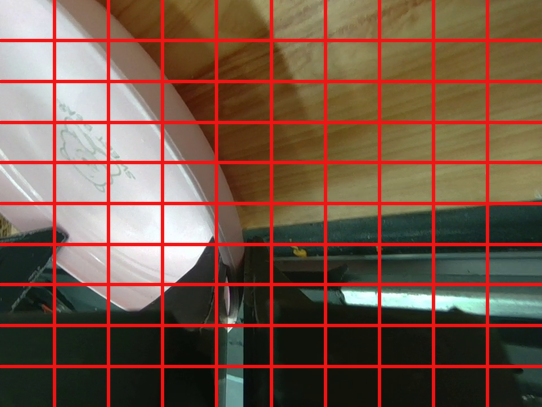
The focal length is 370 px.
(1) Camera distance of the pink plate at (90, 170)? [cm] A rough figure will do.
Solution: 17 centimetres
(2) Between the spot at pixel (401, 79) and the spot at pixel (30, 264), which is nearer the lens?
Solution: the spot at pixel (401, 79)
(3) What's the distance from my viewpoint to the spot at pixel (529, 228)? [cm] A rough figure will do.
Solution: 13 centimetres
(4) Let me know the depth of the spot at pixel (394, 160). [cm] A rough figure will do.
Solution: 11 centimetres
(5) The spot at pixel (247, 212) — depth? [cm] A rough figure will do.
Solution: 16 centimetres
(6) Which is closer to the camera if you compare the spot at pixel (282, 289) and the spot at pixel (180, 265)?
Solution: the spot at pixel (282, 289)
